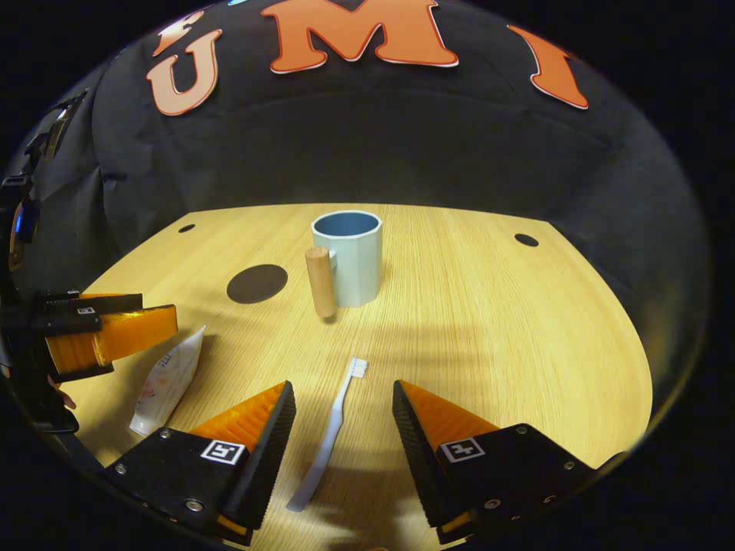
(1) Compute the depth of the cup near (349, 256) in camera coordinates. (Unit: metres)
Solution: 0.241 metres
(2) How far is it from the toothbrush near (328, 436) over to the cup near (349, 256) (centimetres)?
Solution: 18.1 centimetres
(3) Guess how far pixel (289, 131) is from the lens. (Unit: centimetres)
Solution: 46.1 centimetres
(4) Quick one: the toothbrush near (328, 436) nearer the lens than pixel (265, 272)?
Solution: yes
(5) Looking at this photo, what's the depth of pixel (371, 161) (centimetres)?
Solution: 50.5 centimetres
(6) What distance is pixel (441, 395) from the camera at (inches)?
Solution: 7.2 inches
